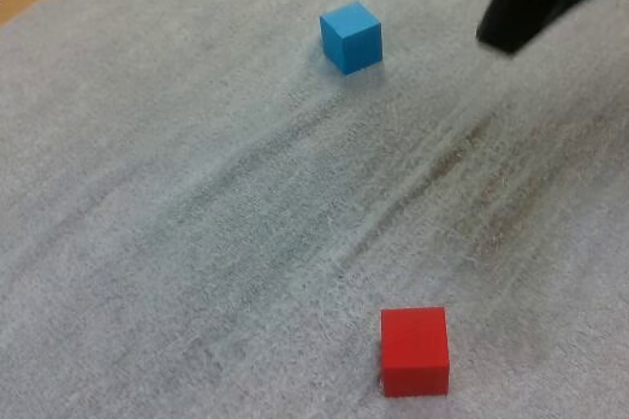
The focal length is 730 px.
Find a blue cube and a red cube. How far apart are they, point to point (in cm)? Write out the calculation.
Blue cube: at (351, 31), depth ~ 61.8 cm
Red cube: at (415, 348), depth ~ 43.3 cm
Offset in the image plane ~ 23.2 cm
Depth offset = 61.8 - 43.3 = 18.5 cm
Straight-line distance = sqrt(offset in the image plane**2 + depth offset**2) = sqrt(23.2**2 + 18.5**2) = 29.7 cm
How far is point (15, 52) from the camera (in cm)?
67.2
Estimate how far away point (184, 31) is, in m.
0.69
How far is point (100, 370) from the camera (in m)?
0.47
